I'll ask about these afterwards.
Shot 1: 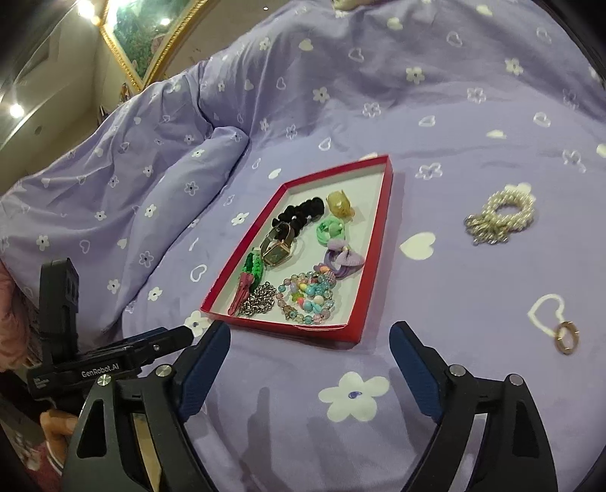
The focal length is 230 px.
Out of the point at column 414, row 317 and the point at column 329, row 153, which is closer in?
point at column 414, row 317
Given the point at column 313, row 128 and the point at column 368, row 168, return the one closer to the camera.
point at column 368, row 168
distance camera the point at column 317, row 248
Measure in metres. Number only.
0.289
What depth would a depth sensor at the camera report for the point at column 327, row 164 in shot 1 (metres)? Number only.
0.452
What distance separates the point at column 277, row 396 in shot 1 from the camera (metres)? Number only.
0.144
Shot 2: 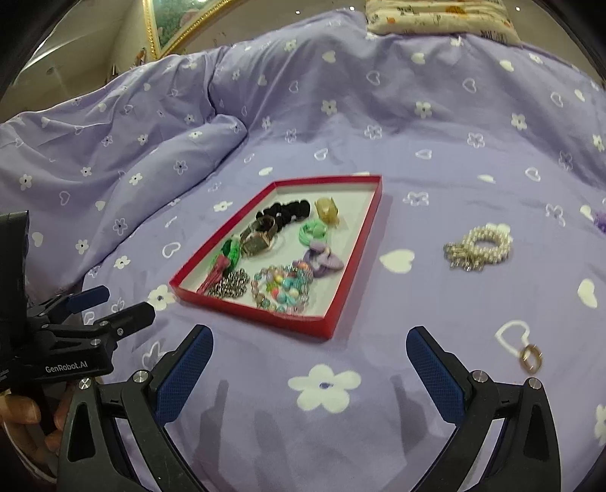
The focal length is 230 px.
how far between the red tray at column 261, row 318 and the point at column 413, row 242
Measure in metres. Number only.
0.182
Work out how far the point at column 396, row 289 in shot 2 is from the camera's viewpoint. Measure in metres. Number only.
0.197
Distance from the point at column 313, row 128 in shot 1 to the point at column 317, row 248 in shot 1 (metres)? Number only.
0.401
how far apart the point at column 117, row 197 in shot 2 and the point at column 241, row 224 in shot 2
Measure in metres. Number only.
0.448
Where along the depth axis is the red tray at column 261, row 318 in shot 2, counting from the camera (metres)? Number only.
0.191
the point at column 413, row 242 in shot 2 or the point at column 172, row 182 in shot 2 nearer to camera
point at column 413, row 242 in shot 2
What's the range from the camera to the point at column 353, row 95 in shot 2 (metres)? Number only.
0.470
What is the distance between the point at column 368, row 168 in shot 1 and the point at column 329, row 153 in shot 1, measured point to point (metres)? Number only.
0.155
